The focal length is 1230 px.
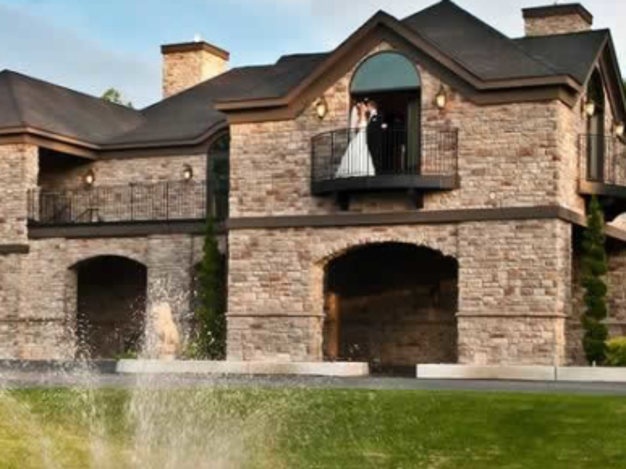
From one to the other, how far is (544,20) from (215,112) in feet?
30.7

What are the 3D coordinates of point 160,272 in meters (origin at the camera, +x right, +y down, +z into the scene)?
(-3.88, 0.97, 31.34)

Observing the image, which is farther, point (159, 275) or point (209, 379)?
point (159, 275)

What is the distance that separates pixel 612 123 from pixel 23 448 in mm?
18333

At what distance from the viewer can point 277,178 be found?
91.8 feet

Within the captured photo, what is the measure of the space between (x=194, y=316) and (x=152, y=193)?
180 inches

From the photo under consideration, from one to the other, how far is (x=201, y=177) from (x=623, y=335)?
11.6 m

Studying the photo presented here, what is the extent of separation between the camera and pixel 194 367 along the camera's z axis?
2553 centimetres

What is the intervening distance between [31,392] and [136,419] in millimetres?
2768

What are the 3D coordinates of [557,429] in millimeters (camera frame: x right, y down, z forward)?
(3088, 2466, 15757)

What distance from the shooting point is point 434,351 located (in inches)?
1207

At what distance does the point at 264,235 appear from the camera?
2793 cm

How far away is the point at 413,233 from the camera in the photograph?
1051 inches

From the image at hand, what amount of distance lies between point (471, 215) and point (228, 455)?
1179 centimetres

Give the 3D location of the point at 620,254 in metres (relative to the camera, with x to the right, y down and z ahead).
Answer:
(7.64, 0.50, 30.98)

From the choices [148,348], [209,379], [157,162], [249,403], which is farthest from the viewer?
[157,162]

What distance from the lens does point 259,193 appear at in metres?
28.1

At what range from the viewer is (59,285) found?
32.3 meters

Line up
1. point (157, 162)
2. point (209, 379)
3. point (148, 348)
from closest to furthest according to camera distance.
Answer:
point (209, 379)
point (148, 348)
point (157, 162)

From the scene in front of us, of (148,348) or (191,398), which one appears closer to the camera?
(191,398)

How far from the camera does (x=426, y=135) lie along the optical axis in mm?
26651

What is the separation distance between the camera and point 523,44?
29989mm

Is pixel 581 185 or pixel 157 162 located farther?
pixel 157 162
